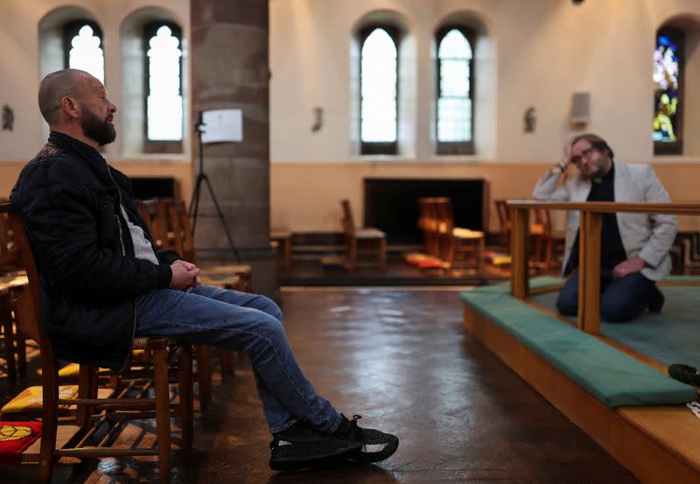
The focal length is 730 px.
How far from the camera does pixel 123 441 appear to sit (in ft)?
8.93

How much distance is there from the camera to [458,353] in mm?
4309

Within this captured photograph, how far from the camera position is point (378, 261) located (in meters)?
10.0

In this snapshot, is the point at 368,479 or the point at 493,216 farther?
the point at 493,216

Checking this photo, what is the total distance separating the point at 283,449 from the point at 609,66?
1072cm

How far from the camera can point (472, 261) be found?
9.35m

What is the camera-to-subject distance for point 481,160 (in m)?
11.6

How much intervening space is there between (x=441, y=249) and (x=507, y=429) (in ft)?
24.1

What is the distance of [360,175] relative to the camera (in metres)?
11.4

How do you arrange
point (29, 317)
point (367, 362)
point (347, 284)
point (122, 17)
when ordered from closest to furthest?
point (29, 317), point (367, 362), point (347, 284), point (122, 17)

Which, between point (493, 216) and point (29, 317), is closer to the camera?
point (29, 317)

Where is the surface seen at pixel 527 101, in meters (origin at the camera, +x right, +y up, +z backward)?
(2.79, 2.21, -11.52)

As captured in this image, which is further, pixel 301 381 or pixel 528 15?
pixel 528 15

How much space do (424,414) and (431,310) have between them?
9.62 feet

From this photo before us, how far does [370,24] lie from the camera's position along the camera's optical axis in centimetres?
1184

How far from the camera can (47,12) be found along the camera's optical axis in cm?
1113

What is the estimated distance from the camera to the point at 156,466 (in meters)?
2.46

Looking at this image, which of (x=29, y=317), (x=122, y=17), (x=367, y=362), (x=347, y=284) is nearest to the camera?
(x=29, y=317)

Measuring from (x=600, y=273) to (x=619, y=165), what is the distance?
0.71 metres

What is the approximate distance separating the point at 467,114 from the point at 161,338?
414 inches

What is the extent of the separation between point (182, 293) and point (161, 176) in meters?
9.18

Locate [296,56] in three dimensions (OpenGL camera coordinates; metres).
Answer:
(-0.82, 2.84, -11.17)

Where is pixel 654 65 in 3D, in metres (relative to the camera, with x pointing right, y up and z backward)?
(5.05, 2.93, -12.09)
